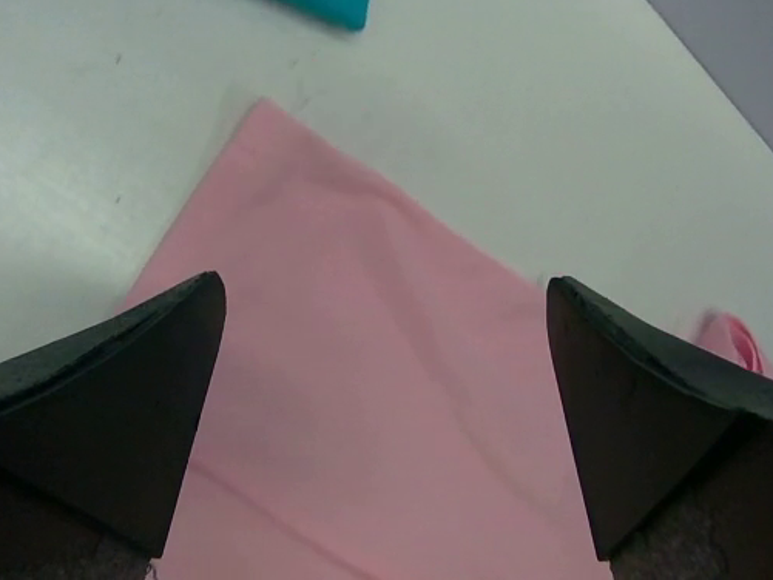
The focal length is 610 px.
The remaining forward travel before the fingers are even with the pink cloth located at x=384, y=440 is 3.8 cm.
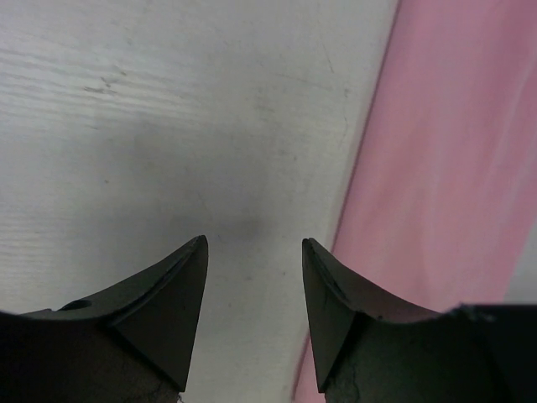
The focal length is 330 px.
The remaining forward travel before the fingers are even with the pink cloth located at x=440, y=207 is 7.9 cm.
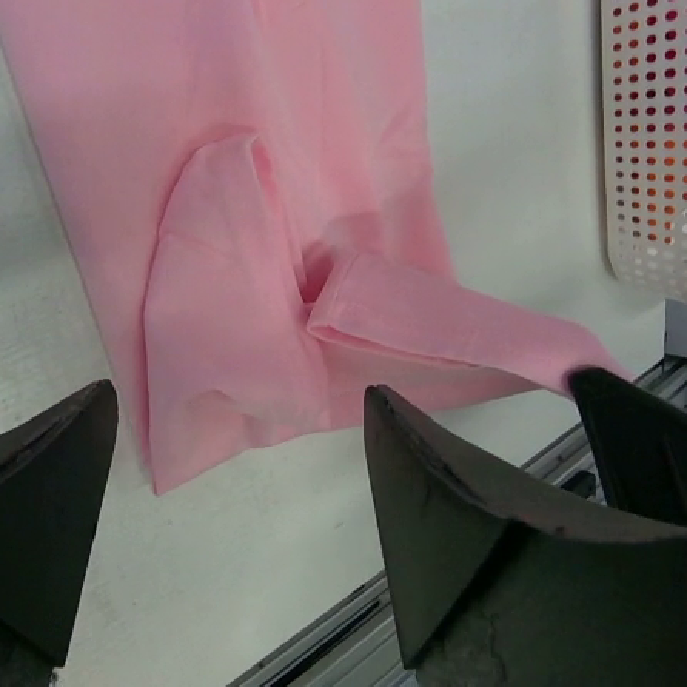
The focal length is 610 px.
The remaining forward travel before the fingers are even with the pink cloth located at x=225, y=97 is 17.2 cm.
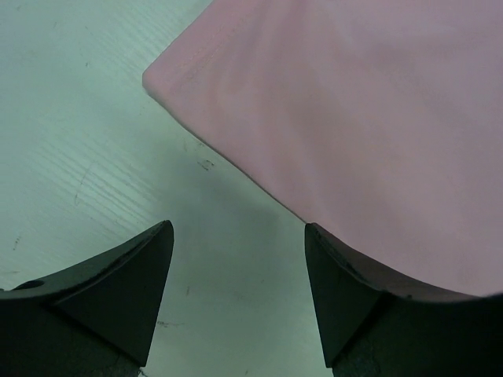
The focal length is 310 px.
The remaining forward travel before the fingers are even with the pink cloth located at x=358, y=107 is 8.2 cm.
